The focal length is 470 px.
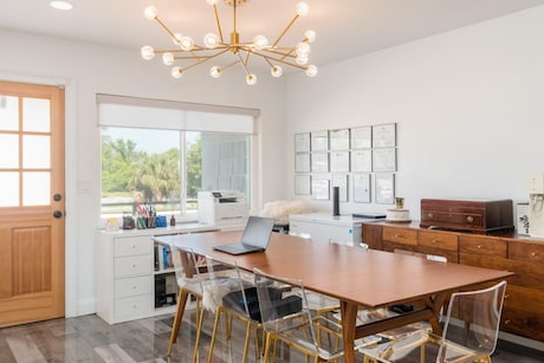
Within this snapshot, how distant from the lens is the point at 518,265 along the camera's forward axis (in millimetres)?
2935

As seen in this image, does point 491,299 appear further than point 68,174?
No

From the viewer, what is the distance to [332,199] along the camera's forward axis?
4.91 meters

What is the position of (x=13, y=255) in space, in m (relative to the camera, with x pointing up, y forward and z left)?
(-0.62, 3.96, 2.17)

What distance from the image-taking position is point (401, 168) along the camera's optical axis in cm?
424

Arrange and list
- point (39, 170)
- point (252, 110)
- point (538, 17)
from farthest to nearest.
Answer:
point (252, 110) > point (39, 170) > point (538, 17)

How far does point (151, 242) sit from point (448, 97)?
9.37 feet

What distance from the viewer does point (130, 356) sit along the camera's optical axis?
3.25m

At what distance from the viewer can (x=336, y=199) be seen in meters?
4.68

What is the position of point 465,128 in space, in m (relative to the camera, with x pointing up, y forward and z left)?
(0.43, 3.74, -1.57)

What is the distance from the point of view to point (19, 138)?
13.1ft

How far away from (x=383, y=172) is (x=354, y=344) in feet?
8.40

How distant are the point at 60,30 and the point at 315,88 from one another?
8.49 feet

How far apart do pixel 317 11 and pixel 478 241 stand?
1.99 meters

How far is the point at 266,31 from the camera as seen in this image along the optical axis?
3853 millimetres

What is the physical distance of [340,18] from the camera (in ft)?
11.6

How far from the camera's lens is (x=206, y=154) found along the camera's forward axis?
5.13 metres

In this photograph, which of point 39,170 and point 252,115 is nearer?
point 39,170

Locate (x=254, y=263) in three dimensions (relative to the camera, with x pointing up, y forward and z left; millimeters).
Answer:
(-446, 2553, 93)

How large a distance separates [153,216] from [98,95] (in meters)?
1.23

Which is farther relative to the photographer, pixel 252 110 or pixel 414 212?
pixel 252 110

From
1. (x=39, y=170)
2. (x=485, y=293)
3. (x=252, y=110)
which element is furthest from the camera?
(x=252, y=110)

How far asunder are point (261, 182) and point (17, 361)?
2971 millimetres
